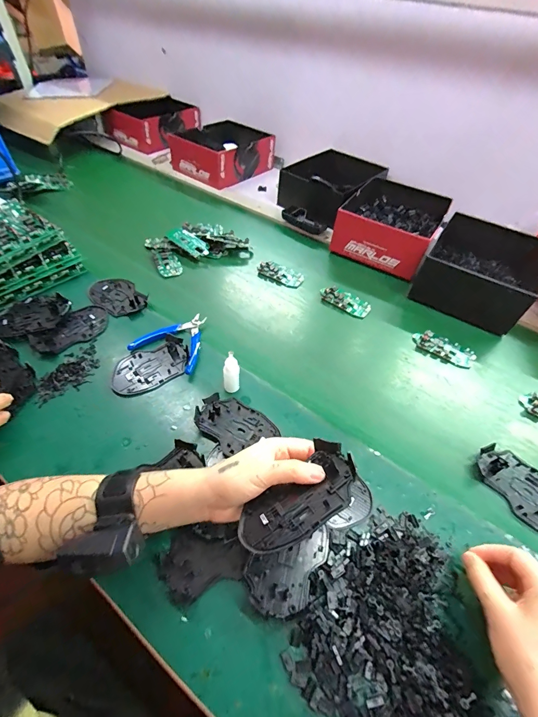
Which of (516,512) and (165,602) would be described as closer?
(165,602)

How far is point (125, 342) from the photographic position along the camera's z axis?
51.4 centimetres

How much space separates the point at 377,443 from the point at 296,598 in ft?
0.69

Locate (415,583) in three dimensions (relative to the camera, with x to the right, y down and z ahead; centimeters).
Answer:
(14.6, 22.4, 32.8)

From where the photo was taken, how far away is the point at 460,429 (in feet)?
1.53

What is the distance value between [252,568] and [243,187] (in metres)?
0.89

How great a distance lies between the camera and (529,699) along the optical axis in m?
0.23

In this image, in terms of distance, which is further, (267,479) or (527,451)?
(527,451)

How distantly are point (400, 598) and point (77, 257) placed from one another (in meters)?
0.70

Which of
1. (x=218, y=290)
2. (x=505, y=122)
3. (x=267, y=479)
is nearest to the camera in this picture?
(x=267, y=479)

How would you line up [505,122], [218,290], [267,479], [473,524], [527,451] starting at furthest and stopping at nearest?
[505,122] > [218,290] > [527,451] > [473,524] > [267,479]

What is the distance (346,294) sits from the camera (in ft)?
2.06

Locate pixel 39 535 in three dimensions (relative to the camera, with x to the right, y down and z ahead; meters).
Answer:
(-0.209, 0.161, 0.300)

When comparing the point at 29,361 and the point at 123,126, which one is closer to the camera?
the point at 29,361

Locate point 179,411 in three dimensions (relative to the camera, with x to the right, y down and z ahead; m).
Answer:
(-0.123, 0.073, 0.450)

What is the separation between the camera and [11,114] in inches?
34.61

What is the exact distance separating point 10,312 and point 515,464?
2.563 feet

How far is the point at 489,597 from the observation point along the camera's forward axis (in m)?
0.29

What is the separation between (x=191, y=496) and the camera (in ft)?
1.01

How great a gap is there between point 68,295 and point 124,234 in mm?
354

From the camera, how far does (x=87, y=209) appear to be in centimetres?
86.7

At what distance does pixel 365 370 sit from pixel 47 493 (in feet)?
1.44

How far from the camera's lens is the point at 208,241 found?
2.286 feet
